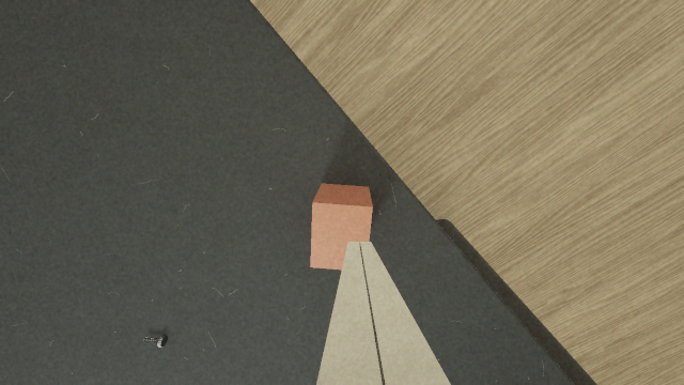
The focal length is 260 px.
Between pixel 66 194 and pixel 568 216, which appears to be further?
pixel 568 216

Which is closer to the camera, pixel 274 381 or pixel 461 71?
pixel 274 381

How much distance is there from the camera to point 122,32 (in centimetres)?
21.0

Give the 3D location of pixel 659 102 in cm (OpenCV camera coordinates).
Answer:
(95.8, -27.2, 77.2)

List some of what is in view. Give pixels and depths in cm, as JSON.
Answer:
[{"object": "bolt", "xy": [158, 340], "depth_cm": 29.2}, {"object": "block", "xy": [339, 222], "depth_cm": 19.1}]

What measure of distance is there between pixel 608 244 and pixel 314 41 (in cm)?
121.8

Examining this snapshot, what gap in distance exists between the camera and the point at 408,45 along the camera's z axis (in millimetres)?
759

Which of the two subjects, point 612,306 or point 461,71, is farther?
point 612,306

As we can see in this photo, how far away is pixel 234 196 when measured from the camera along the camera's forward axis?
0.811 ft

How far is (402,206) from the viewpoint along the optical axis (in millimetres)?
242

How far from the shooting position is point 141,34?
0.688 feet

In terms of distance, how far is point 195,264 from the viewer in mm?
272

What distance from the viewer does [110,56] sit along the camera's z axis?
0.707 ft

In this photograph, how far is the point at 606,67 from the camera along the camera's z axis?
75.2cm

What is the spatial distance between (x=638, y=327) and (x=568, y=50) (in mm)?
1101

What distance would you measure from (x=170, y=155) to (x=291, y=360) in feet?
0.862

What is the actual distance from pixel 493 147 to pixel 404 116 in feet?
1.009

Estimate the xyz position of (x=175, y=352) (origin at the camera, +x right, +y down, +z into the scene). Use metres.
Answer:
(-0.200, 0.193, 0.309)
